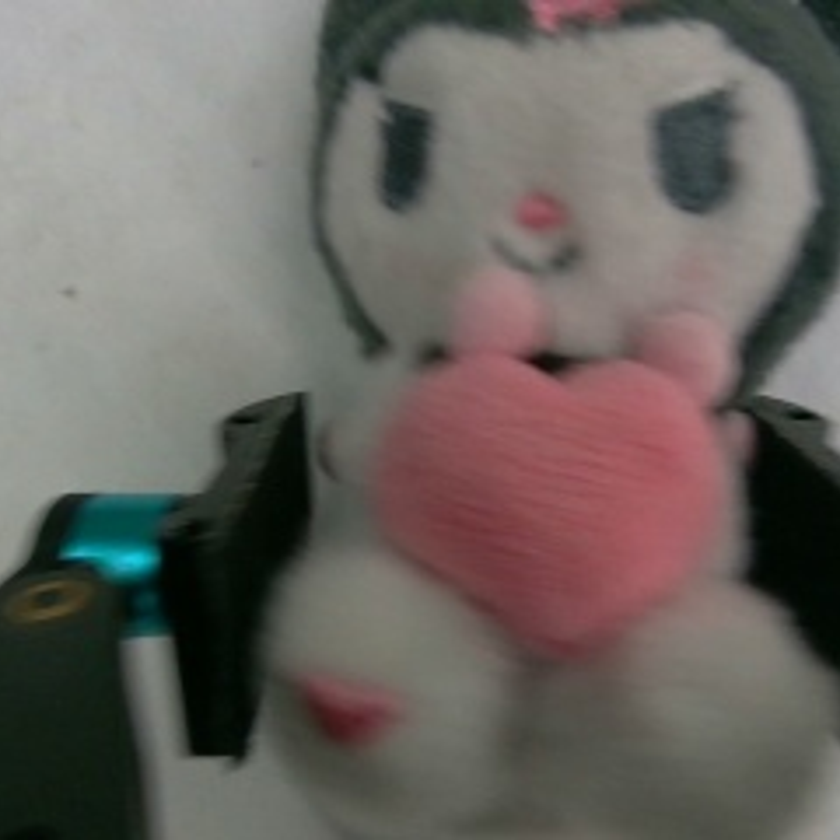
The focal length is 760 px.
For a two-finger grasp, how wide is the pink heart near x=551, y=495 (m)?
Answer: The pink heart near x=551, y=495: about 0.028 m.
what is distance between the plush toy near x=544, y=680 and the pink heart near x=551, y=495
In m, please.
Answer: Around 0.016 m, point to point.
